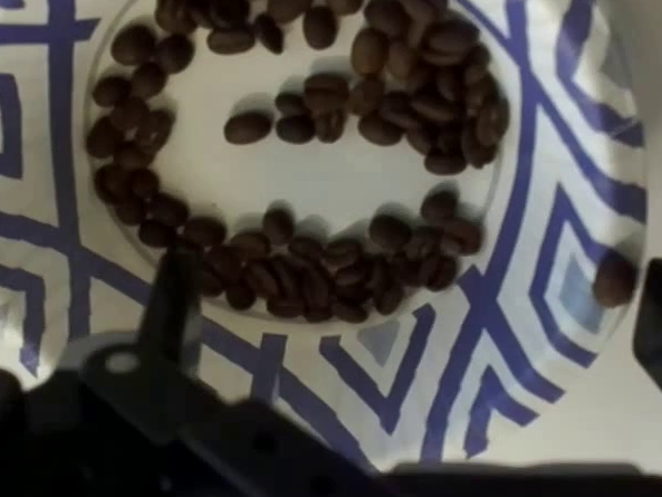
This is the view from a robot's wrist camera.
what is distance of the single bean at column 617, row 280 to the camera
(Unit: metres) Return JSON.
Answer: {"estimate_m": 0.150}
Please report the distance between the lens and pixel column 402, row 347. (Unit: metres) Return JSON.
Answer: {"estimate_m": 0.199}
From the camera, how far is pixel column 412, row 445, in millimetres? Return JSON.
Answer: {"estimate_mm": 182}
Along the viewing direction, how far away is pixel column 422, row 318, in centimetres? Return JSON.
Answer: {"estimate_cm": 19.8}
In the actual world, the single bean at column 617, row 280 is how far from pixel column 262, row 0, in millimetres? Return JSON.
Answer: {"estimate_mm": 91}
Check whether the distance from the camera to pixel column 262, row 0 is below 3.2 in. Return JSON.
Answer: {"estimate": false}
